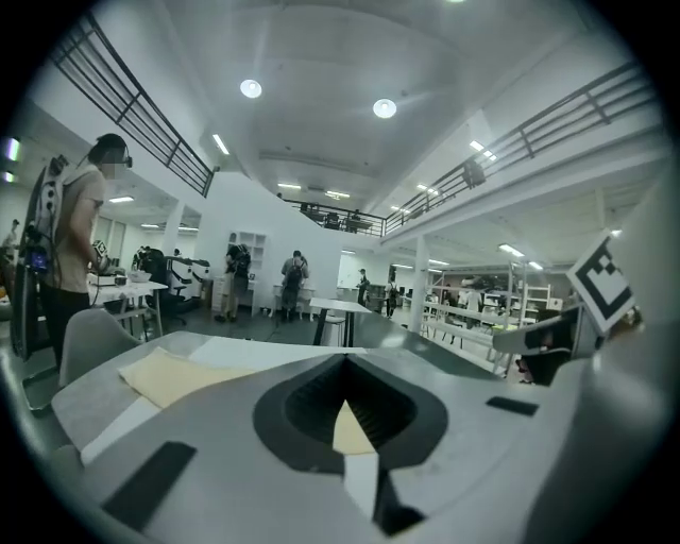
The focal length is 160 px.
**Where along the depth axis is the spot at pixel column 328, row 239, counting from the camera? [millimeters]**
4128 mm.

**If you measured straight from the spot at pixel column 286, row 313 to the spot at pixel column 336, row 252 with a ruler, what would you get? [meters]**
1.980 m.

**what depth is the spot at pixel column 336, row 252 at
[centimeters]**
417.2 cm.

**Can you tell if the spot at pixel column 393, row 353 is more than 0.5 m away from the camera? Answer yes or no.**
Yes.

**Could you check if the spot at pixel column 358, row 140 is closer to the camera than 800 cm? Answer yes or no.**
Yes.

